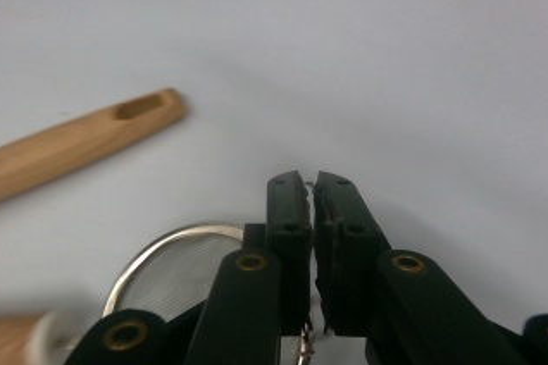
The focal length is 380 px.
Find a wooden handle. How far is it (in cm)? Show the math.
Position in the image: (11, 169)
Endpoints: (32, 136), (49, 179)
Size in pixels = √((49 - 32)² + (179 - 136)²) = 46 px
Actual size ≈ 2.0 cm
Depth = focal length × actual size / size in pixels = 380 × 2.0 / 46 = 16.5 cm
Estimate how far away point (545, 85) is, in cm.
18.3
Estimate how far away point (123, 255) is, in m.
0.160
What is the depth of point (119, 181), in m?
0.171
